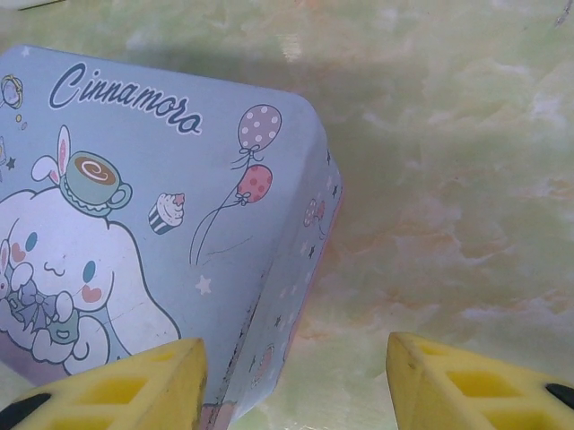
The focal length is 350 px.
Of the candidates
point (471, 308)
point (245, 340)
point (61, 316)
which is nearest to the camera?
point (245, 340)

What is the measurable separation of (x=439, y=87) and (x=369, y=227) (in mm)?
82

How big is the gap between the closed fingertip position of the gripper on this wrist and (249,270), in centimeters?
3.0

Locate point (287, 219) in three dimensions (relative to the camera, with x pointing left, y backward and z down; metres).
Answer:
(0.001, -0.111, 0.001)

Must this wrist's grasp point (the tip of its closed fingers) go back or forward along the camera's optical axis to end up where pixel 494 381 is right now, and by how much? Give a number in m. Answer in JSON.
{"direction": "back", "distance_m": 0.024}

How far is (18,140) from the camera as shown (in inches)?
6.11

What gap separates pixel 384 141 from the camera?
0.600 feet

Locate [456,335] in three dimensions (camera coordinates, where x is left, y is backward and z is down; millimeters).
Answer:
(-75, -155, 54)

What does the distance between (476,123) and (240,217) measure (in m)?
0.130

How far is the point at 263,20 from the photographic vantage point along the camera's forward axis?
22.2cm

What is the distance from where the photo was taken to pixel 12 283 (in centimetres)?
14.0

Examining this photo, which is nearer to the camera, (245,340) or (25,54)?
(245,340)

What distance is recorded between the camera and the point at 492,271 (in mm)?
156

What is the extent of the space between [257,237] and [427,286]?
3.70 inches

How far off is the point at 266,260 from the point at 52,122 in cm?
11.8

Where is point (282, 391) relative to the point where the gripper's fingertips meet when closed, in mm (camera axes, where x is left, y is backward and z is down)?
(5, -80, 51)

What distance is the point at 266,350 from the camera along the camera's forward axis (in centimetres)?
13.8

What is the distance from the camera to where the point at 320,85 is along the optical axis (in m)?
0.201

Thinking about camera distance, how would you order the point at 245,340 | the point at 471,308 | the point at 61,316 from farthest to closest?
the point at 471,308 > the point at 61,316 > the point at 245,340

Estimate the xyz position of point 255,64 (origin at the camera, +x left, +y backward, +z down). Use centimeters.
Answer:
(2.1, -21.7, -9.4)

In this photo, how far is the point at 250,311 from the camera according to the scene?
108 millimetres

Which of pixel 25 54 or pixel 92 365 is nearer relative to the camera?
pixel 92 365

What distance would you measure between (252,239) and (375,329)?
88 mm

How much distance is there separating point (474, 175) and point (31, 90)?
0.211 meters

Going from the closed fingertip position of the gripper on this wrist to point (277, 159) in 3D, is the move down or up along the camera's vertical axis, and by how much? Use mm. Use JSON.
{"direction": "up", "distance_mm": 55}

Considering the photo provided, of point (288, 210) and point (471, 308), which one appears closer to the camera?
point (288, 210)

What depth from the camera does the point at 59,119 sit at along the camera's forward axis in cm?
15.0
